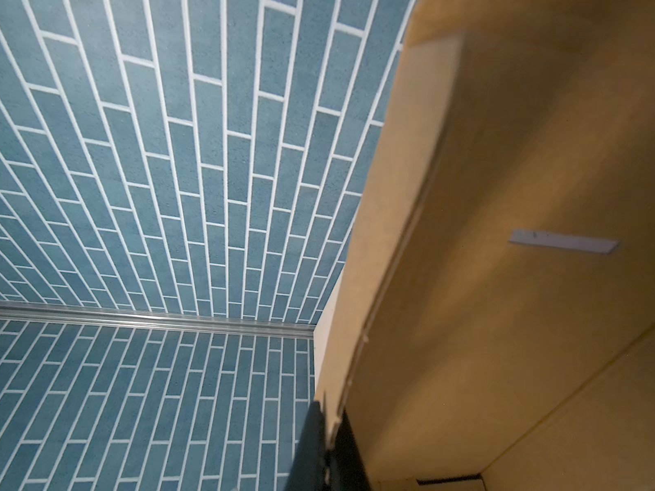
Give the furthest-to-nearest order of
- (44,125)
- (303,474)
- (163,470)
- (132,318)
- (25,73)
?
(132,318) → (163,470) → (44,125) → (25,73) → (303,474)

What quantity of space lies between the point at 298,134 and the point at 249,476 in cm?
70.0

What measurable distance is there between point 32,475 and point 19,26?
738 millimetres

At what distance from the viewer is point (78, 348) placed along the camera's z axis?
0.693 metres

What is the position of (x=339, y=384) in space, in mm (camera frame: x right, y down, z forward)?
(3, 36, 76)

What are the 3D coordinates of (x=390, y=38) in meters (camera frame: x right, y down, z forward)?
(0.078, -0.239, 0.352)

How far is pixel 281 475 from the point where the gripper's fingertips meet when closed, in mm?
718

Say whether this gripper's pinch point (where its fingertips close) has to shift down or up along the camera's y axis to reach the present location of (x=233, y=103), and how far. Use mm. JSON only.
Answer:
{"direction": "up", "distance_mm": 239}

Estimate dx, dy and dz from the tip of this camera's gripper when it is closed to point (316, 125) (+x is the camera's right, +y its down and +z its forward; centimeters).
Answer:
(-1.4, -22.2, 33.0)

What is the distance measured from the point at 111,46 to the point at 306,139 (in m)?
0.258

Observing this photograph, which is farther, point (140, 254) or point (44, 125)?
point (140, 254)

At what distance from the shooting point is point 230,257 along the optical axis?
2.059 feet

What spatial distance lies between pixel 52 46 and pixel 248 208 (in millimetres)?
305

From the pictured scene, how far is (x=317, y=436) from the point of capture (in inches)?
2.93

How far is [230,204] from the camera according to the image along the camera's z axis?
1.700 ft

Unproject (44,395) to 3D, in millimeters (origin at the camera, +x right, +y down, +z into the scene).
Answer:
(-654, 323, 614)

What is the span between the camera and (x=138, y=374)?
0.690 metres

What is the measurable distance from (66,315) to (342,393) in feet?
3.170

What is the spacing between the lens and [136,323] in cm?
76.1

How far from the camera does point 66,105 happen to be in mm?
382

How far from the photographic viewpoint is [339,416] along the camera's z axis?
73 mm

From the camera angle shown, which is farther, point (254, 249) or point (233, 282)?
point (233, 282)

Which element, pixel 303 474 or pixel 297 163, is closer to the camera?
pixel 303 474

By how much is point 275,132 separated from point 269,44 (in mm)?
106

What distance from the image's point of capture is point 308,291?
74.2 cm

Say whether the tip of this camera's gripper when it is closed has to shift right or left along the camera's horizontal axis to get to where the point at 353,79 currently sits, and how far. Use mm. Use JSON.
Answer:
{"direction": "right", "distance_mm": 37}

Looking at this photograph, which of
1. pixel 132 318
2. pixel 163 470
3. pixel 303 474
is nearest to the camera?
pixel 303 474
